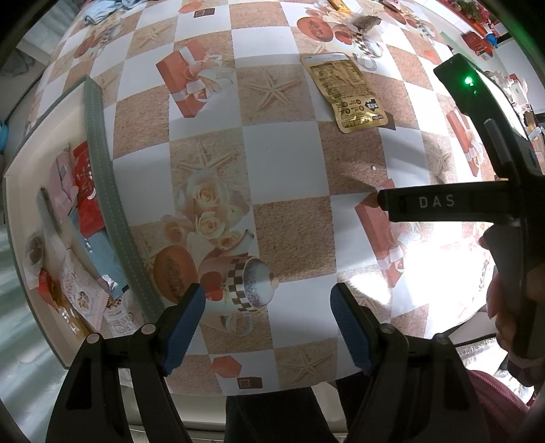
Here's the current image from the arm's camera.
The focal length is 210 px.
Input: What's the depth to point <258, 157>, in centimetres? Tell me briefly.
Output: Point <258, 157> sits 17.8cm from the camera.
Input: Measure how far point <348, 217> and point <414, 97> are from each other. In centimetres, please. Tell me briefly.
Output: The vector from point <348, 217> to point <414, 97> has a length of 19.6cm.
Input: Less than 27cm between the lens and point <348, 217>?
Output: Yes
